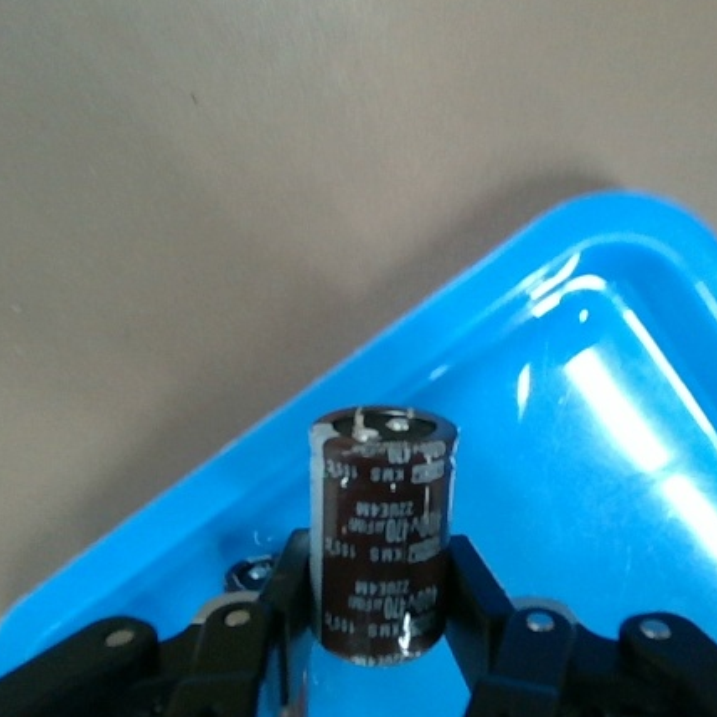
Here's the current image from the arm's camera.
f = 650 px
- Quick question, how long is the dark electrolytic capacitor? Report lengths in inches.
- Around 2.0 in, longest side.
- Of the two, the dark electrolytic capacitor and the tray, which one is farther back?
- The tray is farther.
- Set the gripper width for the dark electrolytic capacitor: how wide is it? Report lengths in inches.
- Just about 1.1 in.
